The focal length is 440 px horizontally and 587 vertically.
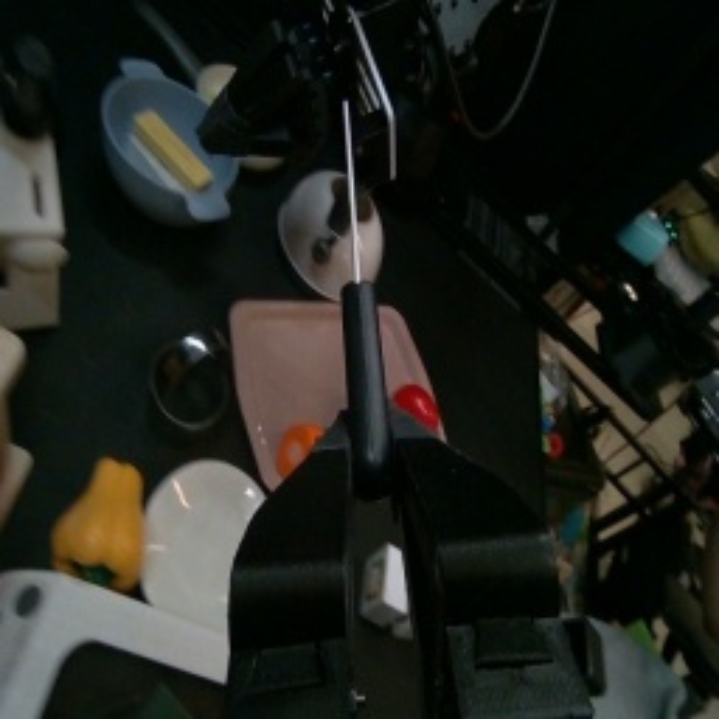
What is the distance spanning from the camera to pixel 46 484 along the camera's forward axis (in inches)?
11.35

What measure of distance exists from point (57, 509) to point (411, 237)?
499 millimetres

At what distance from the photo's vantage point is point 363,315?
5.15 inches

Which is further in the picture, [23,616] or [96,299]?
[96,299]

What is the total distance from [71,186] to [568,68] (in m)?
0.728

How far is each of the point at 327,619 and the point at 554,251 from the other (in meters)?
0.933

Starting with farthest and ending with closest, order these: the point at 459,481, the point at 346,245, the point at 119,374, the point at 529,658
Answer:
the point at 346,245 > the point at 119,374 > the point at 459,481 > the point at 529,658

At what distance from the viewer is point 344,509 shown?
3.39 inches

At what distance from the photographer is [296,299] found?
0.474 meters

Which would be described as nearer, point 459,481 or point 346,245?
point 459,481

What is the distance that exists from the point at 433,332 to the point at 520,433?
0.154m

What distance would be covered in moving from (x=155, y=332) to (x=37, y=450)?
11.2cm

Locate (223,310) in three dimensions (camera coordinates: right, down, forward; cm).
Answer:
(-12.4, -3.8, 42.0)

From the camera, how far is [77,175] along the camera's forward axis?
1.306 feet

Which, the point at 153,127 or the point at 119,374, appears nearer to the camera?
the point at 119,374

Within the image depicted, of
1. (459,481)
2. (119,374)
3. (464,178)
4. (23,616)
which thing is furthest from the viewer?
(464,178)

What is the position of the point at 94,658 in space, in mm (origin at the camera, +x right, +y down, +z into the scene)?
(-145, 124, 242)

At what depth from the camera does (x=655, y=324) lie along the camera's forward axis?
30.53 inches

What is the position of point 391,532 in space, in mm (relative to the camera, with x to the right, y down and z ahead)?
(37, 119, 412)

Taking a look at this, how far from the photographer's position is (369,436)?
0.117 meters

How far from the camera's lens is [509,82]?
2.433ft

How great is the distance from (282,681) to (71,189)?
0.430m

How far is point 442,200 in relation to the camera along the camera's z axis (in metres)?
0.703
